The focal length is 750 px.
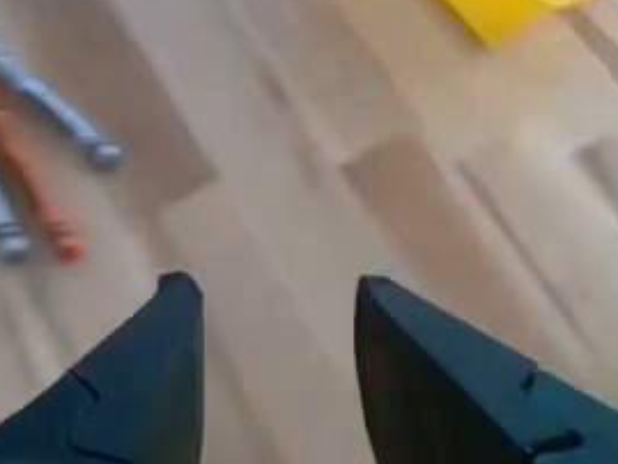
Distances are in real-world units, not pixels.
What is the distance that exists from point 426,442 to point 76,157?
23.8 centimetres

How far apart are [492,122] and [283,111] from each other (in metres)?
0.090

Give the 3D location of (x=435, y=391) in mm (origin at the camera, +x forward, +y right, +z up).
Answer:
(80, 13, -16)

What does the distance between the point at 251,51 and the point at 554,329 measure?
0.547 feet

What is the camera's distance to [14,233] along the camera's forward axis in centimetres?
26.9

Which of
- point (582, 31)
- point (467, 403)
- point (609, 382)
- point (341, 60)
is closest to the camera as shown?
point (467, 403)

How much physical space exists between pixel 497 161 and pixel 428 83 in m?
0.044

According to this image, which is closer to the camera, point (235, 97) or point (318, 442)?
point (318, 442)

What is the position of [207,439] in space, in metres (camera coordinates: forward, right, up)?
(0.268, -0.037, -0.074)

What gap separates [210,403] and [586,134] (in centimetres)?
19.7

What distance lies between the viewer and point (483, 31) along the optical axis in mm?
331

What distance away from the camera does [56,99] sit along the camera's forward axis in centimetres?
29.1

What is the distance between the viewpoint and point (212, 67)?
312 millimetres

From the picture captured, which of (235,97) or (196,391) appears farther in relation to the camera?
(235,97)

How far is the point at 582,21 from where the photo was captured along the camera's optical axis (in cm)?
35.3

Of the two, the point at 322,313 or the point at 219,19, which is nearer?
the point at 322,313

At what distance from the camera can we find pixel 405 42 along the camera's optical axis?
33.3 centimetres

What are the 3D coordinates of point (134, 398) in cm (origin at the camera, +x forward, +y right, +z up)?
(6.8, -1.6, -1.5)

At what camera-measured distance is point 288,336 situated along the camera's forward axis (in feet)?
0.934

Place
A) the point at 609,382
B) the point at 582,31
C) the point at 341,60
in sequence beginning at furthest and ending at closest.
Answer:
1. the point at 582,31
2. the point at 341,60
3. the point at 609,382

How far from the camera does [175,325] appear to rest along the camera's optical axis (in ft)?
0.281

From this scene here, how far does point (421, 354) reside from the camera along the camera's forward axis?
3.25 inches

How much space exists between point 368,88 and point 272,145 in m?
0.051
